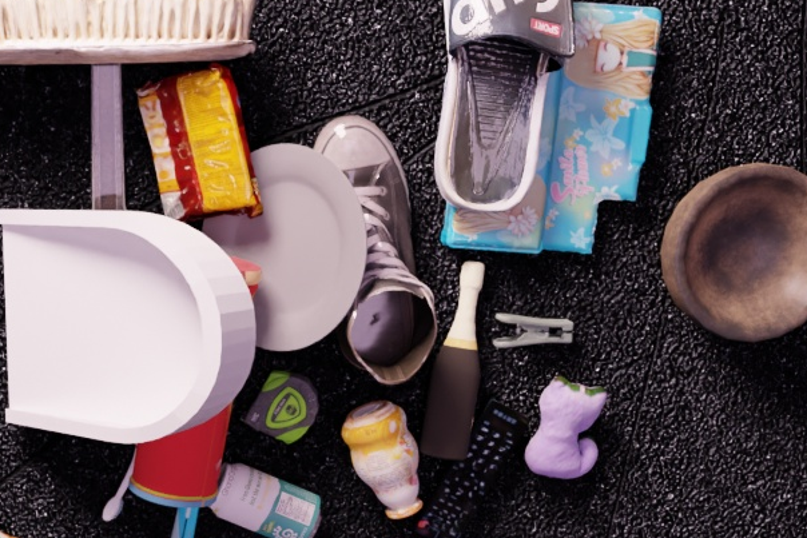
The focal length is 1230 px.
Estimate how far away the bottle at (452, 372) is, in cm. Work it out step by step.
Opposite edges: (478, 261), (440, 458)
Real span parallel to the image plane ≈ 18.9 cm
Apparent span = √((478 − 440)² + (458 − 261)²) = 201 px
Distance from the camera = focal length × real span ÷ apparent span = 1230 × 18.9 ÷ 201 = 115.7 cm
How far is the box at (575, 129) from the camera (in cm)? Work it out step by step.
Opposite edges: (661, 12), (505, 253)
Real span parallel to the image plane ≈ 26.0 cm
Apparent span = √((661 − 505)² + (253 − 12)²) = 287 px
Distance from the camera = focal length × real span ÷ apparent span = 1230 × 26.0 ÷ 287 = 111.4 cm
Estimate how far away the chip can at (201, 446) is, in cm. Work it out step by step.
Opposite edges: (229, 256), (177, 505)
Real span parallel to the image plane ≈ 22.4 cm
Apparent span = √((229 − 177)² + (505 − 256)²) = 254 px
Distance from the camera = focal length × real span ÷ apparent span = 1230 × 22.4 ÷ 254 = 108.5 cm
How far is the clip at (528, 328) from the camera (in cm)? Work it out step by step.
Opposite edges: (495, 319), (574, 324)
Real span parallel to the image plane ≈ 7.5 cm
Apparent span = √((574 − 495)² + (324 − 319)²) = 79 px
Distance from the camera = focal length × real span ÷ apparent span = 1230 × 7.5 ÷ 79 = 116.8 cm
